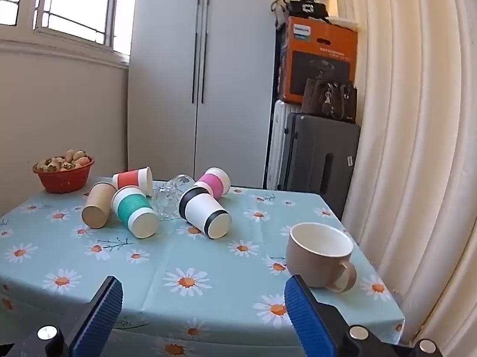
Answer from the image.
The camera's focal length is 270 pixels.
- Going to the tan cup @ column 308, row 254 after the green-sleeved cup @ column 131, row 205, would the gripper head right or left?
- right
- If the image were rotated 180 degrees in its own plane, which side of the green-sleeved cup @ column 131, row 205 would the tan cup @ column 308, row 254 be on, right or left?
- left
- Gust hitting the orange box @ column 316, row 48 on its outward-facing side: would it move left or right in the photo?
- left
